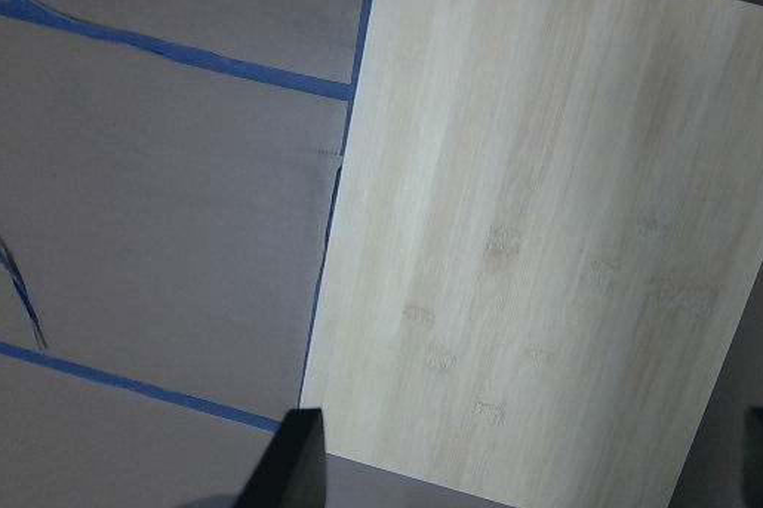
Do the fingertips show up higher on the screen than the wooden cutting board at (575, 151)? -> no
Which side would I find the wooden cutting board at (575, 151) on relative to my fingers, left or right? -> right
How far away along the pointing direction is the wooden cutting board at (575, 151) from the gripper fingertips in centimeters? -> approximately 22.4 cm
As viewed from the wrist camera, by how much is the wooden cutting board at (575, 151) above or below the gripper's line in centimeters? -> 4.8 cm up
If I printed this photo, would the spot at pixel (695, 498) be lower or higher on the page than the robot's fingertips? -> lower
